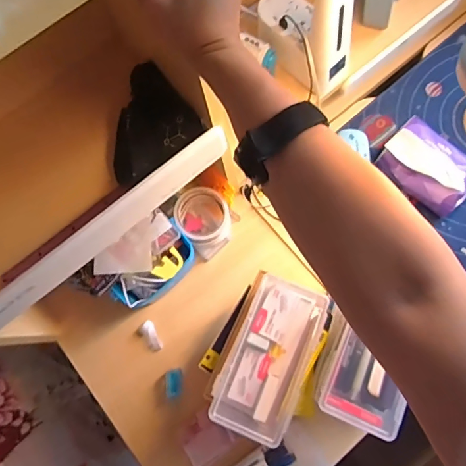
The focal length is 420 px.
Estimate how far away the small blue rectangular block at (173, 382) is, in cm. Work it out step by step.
Edge pixels: (173, 368), (173, 398)
Real span ~ 5.0 cm
Span in pixels = 398 - 368 = 30 px
Depth = focal length * real span / span in pixels = 420 * 5.0 / 30 = 70.0 cm
